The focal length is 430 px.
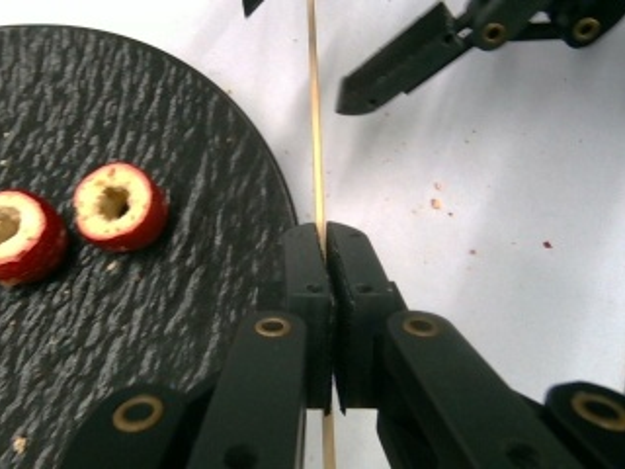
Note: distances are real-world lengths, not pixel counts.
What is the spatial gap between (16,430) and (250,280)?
3.35 inches

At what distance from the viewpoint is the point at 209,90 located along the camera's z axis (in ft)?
0.510

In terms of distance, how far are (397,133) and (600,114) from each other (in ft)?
0.291

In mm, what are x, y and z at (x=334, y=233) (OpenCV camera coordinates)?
(5, 0, 100)

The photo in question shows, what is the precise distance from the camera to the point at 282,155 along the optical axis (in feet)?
0.570

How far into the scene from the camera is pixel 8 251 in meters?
0.122

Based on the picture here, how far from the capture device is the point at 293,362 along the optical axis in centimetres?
6.3

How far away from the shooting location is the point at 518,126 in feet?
0.611

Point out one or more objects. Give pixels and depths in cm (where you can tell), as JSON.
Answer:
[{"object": "black round plate", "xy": [88, 108], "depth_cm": 15.8}, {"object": "thin wooden skewer", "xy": [315, 147]}]

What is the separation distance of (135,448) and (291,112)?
154 mm

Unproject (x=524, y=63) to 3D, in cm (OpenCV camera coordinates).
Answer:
(9.5, -7.7, 19.9)

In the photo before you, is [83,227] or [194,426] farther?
[83,227]

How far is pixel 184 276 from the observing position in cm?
14.1

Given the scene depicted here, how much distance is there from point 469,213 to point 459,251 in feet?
0.054

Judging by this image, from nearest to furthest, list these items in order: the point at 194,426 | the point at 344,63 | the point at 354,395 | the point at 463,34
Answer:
the point at 194,426 → the point at 354,395 → the point at 463,34 → the point at 344,63

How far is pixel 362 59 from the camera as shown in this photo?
19.4cm

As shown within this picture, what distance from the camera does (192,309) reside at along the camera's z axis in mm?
136

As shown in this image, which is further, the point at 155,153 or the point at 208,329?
the point at 155,153
